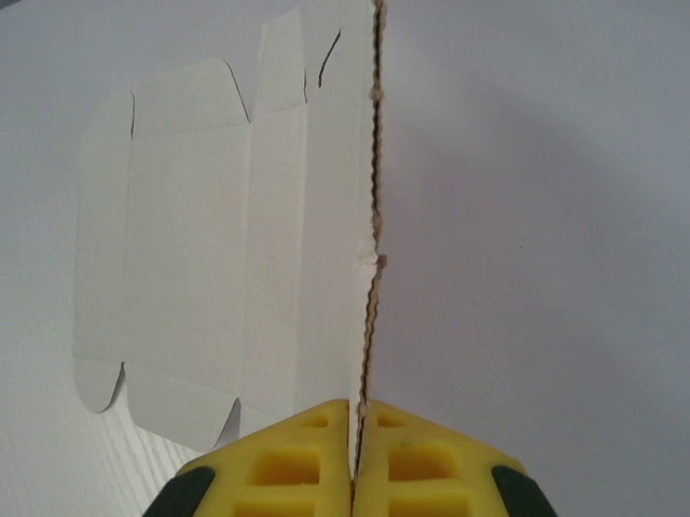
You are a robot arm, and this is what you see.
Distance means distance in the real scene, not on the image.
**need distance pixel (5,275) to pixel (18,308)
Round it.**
Roughly 3 centimeters

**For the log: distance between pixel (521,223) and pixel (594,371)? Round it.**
Roughly 10 centimeters

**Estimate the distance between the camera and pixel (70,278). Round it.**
Roughly 30 centimeters

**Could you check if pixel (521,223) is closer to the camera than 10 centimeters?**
No

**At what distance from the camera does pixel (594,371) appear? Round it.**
Roughly 24 centimeters

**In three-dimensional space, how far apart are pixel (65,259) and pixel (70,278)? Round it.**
Roughly 2 centimeters

